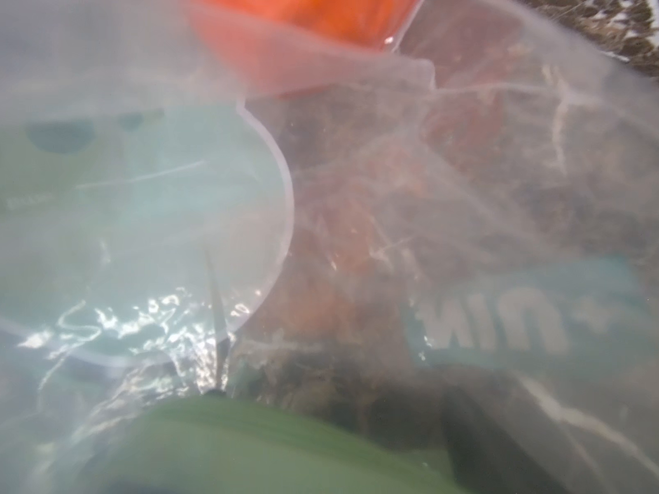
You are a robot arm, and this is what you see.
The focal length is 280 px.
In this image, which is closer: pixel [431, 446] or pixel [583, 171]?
pixel [431, 446]

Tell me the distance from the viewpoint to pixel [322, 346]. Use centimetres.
12.9 centimetres

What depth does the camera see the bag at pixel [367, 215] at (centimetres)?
14.4 centimetres

